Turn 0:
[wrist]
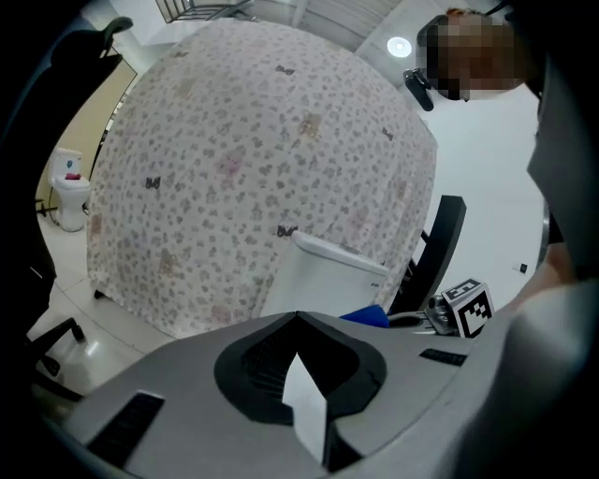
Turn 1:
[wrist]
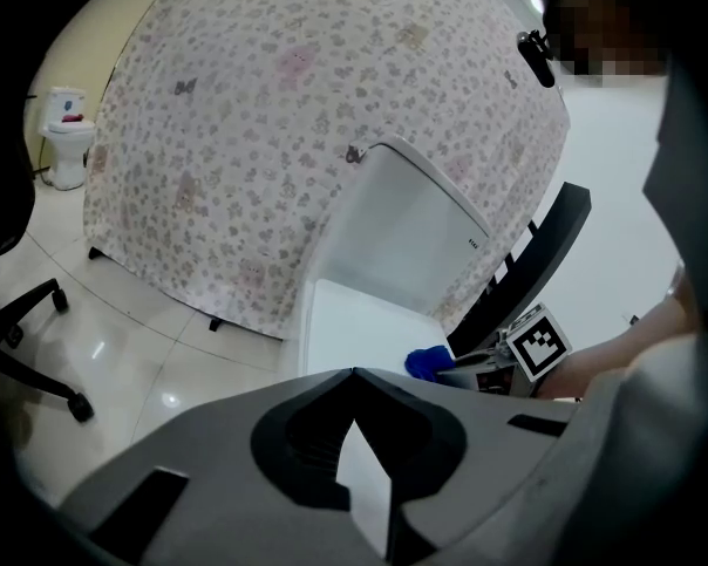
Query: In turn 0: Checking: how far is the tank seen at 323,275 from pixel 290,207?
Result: 29.9 cm
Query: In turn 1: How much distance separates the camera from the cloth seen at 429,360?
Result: 26.3 cm
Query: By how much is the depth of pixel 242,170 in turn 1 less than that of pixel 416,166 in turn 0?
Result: 31.0 cm
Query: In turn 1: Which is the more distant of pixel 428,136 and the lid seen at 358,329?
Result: pixel 428,136
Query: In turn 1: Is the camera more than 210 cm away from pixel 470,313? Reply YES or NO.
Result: NO
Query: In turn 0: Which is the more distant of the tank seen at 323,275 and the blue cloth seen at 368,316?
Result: the tank
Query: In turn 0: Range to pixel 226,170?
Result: 46.3 cm
